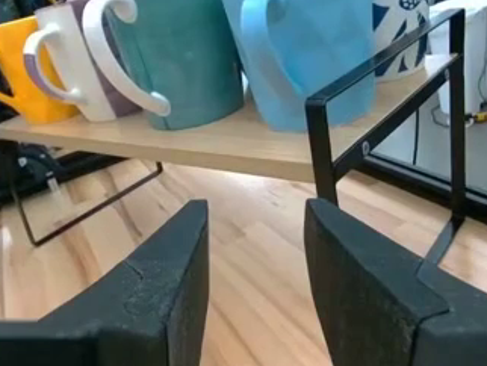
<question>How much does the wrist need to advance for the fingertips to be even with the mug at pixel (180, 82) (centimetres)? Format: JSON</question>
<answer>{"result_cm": 23.2}</answer>
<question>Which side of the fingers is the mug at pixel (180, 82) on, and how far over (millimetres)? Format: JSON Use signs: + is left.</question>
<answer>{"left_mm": 34}</answer>
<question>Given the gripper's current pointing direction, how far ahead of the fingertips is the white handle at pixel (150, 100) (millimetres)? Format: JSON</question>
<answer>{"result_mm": 224}</answer>
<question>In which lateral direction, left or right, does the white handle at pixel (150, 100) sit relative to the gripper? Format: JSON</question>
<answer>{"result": "left"}</answer>
